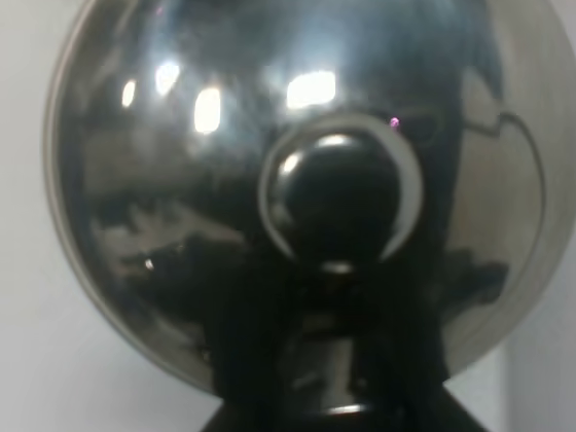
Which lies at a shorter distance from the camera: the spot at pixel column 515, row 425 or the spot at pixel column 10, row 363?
The spot at pixel column 10, row 363
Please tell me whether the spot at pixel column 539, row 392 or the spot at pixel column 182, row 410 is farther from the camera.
The spot at pixel column 539, row 392
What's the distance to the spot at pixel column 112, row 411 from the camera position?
23.9 cm
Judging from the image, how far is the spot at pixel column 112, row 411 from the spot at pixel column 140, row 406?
1.1 cm
